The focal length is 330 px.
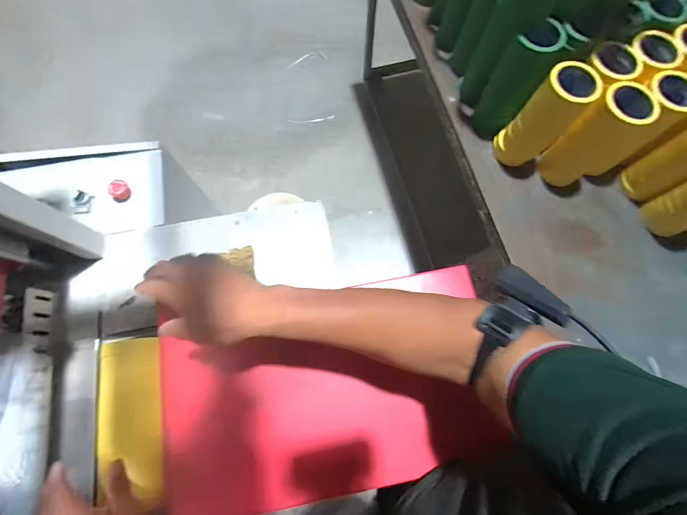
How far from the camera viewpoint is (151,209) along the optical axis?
688 mm

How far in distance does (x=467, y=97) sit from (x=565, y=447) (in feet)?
3.011

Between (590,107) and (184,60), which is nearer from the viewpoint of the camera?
(590,107)

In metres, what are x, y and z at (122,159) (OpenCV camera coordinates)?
(-0.497, -0.220, 0.745)

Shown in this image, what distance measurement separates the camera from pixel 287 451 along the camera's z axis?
0.428m

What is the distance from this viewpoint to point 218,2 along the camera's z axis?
79.81 inches

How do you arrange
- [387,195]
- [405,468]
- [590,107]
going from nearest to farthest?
[405,468]
[590,107]
[387,195]

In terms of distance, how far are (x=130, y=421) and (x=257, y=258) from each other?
322 mm

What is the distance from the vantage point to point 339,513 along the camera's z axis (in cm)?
52.2

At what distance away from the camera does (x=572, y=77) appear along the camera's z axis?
67.1 centimetres

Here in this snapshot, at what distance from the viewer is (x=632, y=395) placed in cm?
19.9

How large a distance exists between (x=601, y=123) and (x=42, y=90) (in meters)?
2.319

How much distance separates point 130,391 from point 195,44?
7.007 feet

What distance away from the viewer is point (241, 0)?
2.005 m

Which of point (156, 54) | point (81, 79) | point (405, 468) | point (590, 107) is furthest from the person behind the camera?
point (156, 54)

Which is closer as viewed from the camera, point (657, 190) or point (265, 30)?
point (657, 190)

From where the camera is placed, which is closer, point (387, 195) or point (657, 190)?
point (657, 190)

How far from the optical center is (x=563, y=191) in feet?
2.792

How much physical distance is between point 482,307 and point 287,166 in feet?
4.719

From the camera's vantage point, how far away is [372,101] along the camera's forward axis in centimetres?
171.1

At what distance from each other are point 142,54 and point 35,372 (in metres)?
1.997

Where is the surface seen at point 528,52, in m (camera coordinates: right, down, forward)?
(0.365, -0.405, 0.654)

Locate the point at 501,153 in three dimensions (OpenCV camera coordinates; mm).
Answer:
(403, -265, 841)
